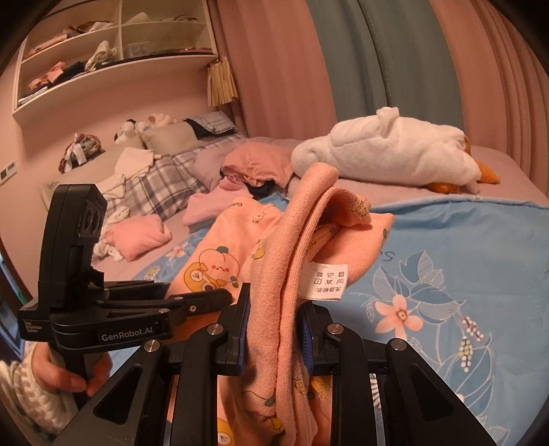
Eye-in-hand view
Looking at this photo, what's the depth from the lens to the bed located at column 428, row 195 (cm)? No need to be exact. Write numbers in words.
Forty-two centimetres.

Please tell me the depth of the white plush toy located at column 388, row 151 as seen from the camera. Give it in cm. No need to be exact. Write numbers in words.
Forty-five centimetres.

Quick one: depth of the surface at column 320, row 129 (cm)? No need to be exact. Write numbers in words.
One hundred twenty-two centimetres.

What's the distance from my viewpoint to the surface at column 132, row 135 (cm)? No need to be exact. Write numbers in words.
One hundred five centimetres.

